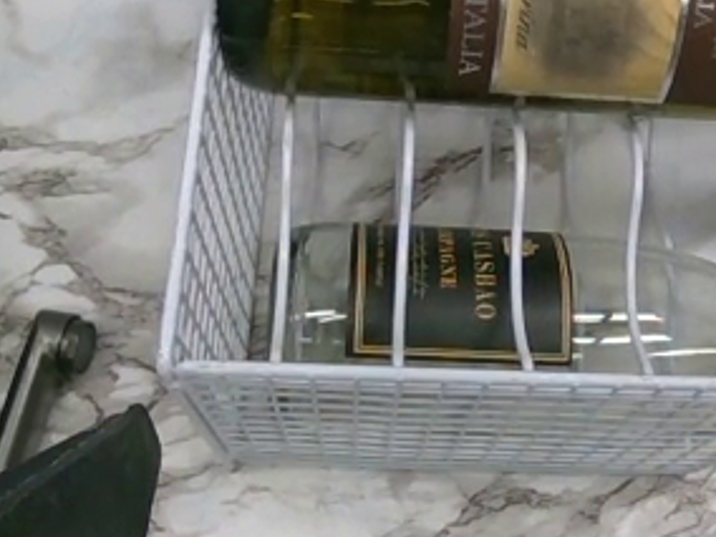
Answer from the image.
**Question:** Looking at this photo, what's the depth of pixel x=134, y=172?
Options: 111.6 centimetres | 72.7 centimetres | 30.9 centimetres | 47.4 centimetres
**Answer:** 47.4 centimetres

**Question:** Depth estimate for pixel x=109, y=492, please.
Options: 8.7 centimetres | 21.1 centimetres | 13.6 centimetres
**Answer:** 13.6 centimetres

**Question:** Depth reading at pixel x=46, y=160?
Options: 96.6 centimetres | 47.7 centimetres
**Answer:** 47.7 centimetres

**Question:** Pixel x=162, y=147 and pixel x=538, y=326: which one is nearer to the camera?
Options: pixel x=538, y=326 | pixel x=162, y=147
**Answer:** pixel x=538, y=326

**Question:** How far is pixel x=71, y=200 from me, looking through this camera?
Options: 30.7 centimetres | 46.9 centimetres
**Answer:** 46.9 centimetres

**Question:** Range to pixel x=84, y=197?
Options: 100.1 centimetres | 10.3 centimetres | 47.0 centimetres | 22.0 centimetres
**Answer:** 47.0 centimetres

